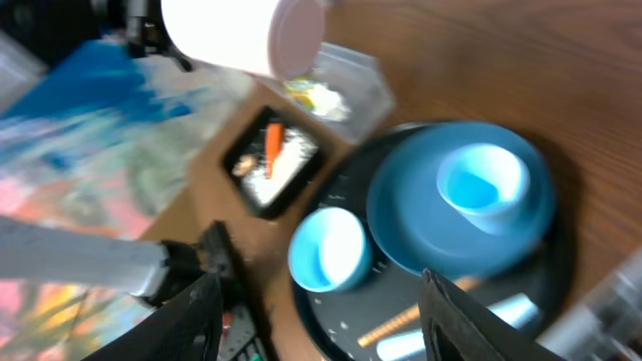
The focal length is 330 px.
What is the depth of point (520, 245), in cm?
31.4
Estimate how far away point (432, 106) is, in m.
0.521
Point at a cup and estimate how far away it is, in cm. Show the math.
Pixel: (483, 173)
Edges: (450, 154), (523, 212)
Span in the image = sqrt((523 - 450)**2 + (212 - 154)**2) = 93 px
Real span ~ 9.1 cm
Distance from the camera = focal length * real span / span in the image = 330 * 9.1 / 93 = 32.3 cm
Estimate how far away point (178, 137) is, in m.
0.963
